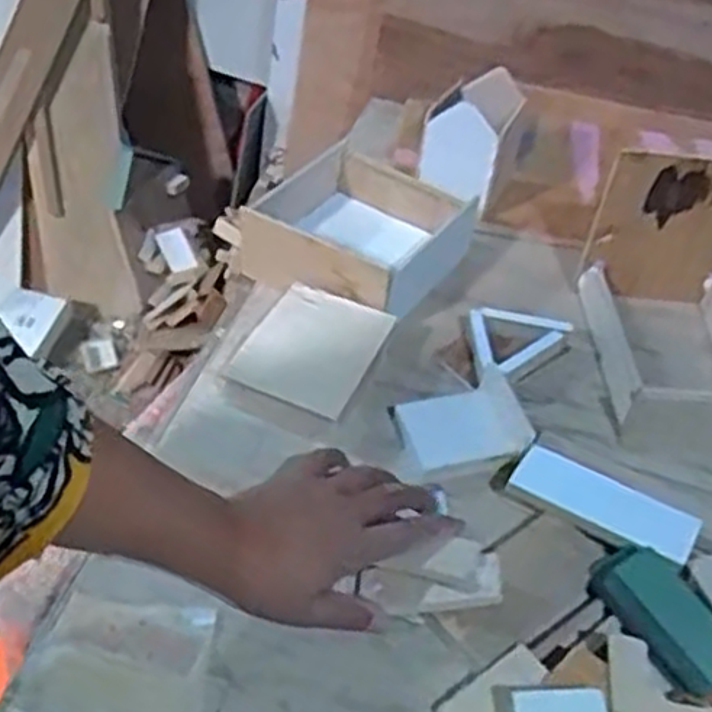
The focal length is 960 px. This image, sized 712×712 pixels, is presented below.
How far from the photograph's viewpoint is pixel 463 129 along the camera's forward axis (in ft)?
2.72

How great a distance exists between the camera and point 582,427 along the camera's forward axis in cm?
74.0

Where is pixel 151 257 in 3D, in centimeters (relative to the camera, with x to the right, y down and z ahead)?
(-36.2, -17.4, 167.9)

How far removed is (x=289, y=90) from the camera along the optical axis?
5.130 ft

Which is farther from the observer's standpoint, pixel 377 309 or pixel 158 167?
pixel 158 167

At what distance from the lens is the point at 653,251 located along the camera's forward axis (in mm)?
815

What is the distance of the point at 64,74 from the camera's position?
154.1 centimetres

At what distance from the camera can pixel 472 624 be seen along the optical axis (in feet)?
1.90

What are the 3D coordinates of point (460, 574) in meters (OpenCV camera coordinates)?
(0.062, 0.131, 0.578)

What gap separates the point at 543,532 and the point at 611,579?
0.200 ft

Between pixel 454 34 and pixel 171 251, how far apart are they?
25.09 inches

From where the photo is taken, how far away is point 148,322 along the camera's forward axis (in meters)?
1.68

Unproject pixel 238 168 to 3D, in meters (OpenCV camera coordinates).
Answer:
(-0.215, -0.342, 1.742)

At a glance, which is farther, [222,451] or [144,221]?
[144,221]

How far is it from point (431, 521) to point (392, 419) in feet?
0.40

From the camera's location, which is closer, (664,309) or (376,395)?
(376,395)

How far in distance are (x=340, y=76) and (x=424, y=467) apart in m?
0.96

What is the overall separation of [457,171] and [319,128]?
0.74 m

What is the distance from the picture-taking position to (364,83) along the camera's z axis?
147.1 centimetres

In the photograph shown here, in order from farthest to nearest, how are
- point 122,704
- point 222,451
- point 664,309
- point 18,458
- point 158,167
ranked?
point 158,167, point 664,309, point 222,451, point 122,704, point 18,458

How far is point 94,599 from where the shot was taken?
0.58 metres

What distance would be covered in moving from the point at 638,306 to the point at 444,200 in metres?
0.19

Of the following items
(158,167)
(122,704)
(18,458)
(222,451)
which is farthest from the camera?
(158,167)
